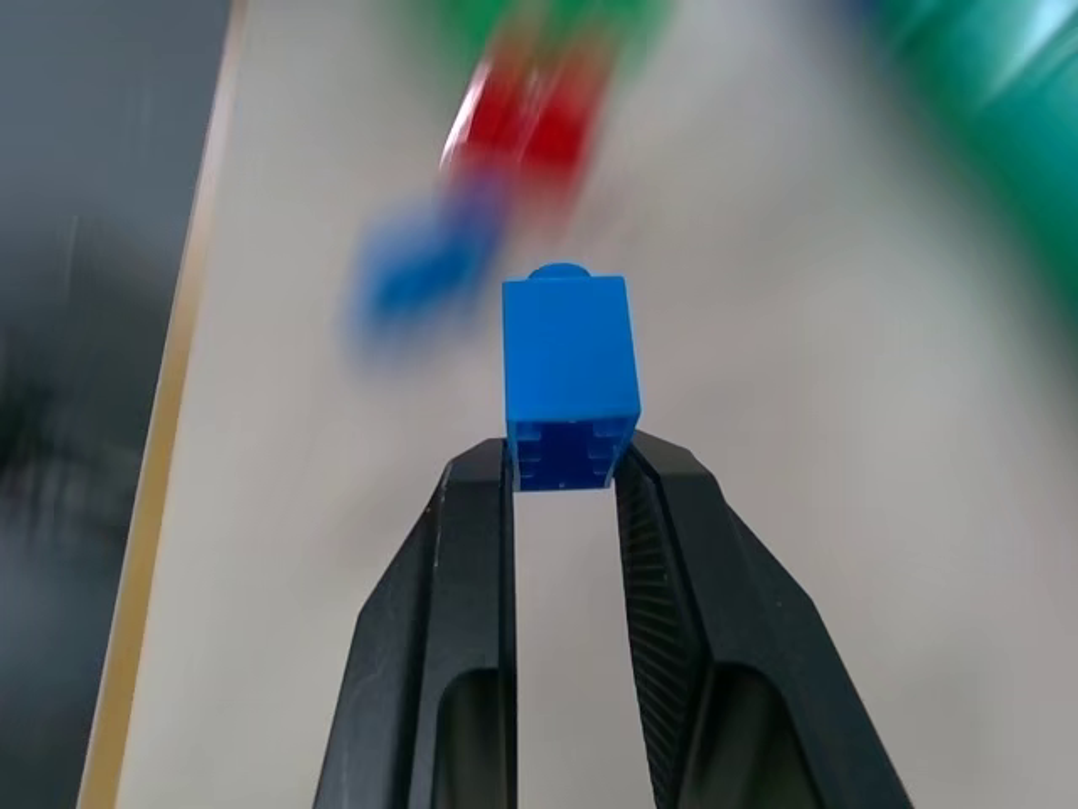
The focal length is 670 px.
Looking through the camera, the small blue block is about 8.6 cm away.
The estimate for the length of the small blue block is 3.4 cm.
